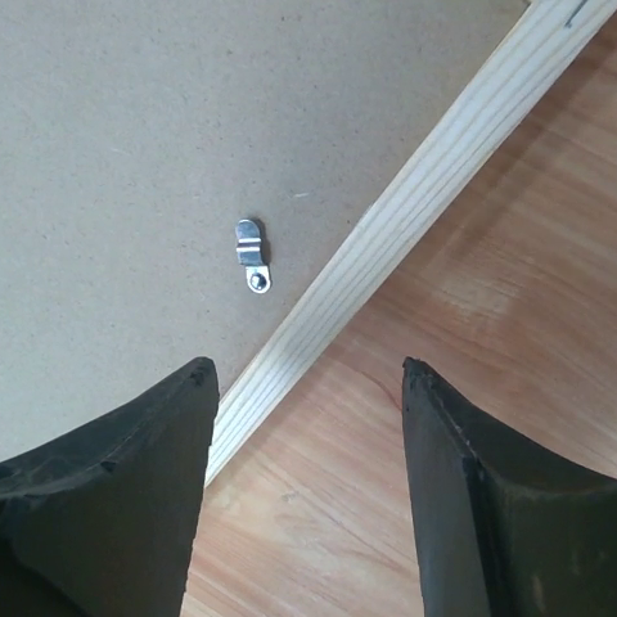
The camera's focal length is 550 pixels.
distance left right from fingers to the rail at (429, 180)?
3.2cm right
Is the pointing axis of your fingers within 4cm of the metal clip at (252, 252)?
Yes
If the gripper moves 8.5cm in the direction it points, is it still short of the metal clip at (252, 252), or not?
No
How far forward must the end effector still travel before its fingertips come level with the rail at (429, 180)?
3.2cm
